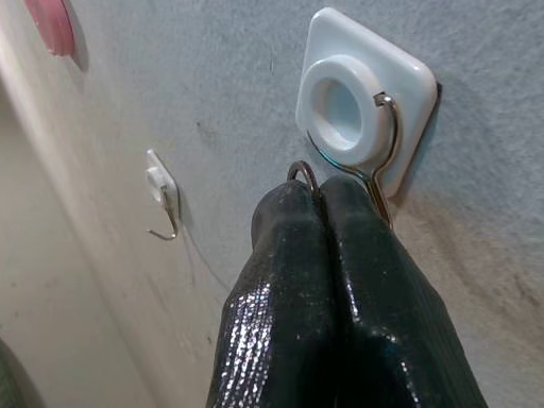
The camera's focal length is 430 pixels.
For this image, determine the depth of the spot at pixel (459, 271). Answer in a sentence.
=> The depth of the spot at pixel (459, 271) is 10.8 centimeters.
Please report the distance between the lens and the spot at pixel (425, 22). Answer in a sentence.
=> The distance between the lens and the spot at pixel (425, 22) is 8.6 centimeters.
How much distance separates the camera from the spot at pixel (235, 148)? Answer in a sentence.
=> The spot at pixel (235, 148) lies at roughly 18.5 centimeters from the camera.
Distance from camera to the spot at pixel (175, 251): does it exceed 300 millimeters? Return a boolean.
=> True
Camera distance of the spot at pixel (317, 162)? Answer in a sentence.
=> The depth of the spot at pixel (317, 162) is 13.8 centimeters.
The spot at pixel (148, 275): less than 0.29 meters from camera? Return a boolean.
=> False
